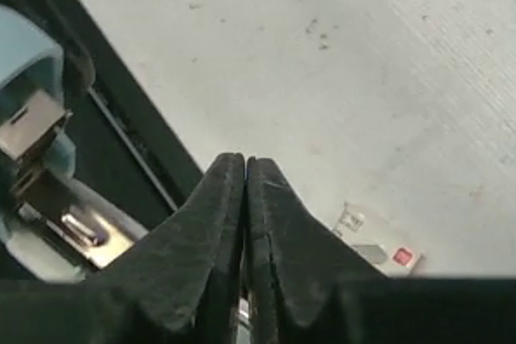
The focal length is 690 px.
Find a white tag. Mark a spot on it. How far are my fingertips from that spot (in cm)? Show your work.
Where the fingertips would meet: pixel (243, 169), depth ≈ 14.9 cm
White tag: pixel (383, 245), depth ≈ 40.1 cm
Forward = object depth - fingertip depth = 40.1 - 14.9 = 25.2 cm
Right of the fingertips ≈ 7.7 cm
Down from the fingertips ≈ 7.7 cm
Straight-line distance = √(forward² + right² + down²) = √(25.2² + 7.7² + 7.7²) = 27.5 cm
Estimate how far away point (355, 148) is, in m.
0.422
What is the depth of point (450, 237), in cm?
39.1
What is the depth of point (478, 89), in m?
0.404
